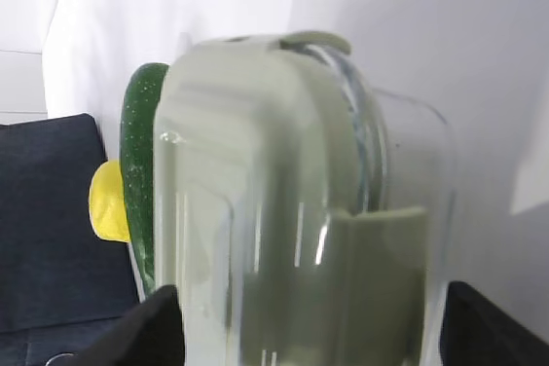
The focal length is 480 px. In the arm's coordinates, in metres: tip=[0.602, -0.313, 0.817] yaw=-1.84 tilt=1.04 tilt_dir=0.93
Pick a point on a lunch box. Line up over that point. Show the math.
Lunch box: pixel (293, 274)
Where the gripper would land: (309, 316)
Gap right in the picture ≈ 0.017 m, after correcting for the viewing angle (in raw pixels, the point is left of the landing spot)
Gap up in the picture ≈ 0.016 m
Picture right, in the arm's axes = (cos(yaw), sin(yaw)) = (cos(-1.84), sin(-1.84)) = (-0.266, -0.964)
Picture up, in the arm's axes = (-sin(yaw), cos(yaw)) = (0.964, -0.266)
Move = gap right · picture right + gap up · picture up = 0.017 · (-0.266, -0.964) + 0.016 · (0.964, -0.266) = (0.011, -0.021) m
New position = tip + move = (0.602, -0.313) + (0.011, -0.021) = (0.613, -0.334) m
Length of the move = √(0.011² + (-0.021)²) = 0.024 m
Lined up to begin with (within 0.02 m)? 0.024 ≥ 0.02, so no
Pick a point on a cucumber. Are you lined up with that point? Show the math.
Cucumber: pixel (141, 146)
Where the gripper would land: (309, 316)
Gap right in the picture ≈ -0.167 m
Gap up in the picture ≈ 0.048 m
Picture right, in the arm's axes = (cos(yaw), sin(yaw)) = (cos(-1.84), sin(-1.84)) = (-0.266, -0.964)
Picture up, in the arm's axes = (-sin(yaw), cos(yaw)) = (0.964, -0.266)
Move = gap right · picture right + gap up · picture up = -0.167 · (-0.266, -0.964) + 0.048 · (0.964, -0.266) = (0.091, 0.148) m
New position = tip + move = (0.602, -0.313) + (0.091, 0.148) = (0.693, -0.165) m
Length of the move = √(0.091² + 0.148²) = 0.174 m
Lined up (within 0.02 m)? 0.174 ≥ 0.02, so no
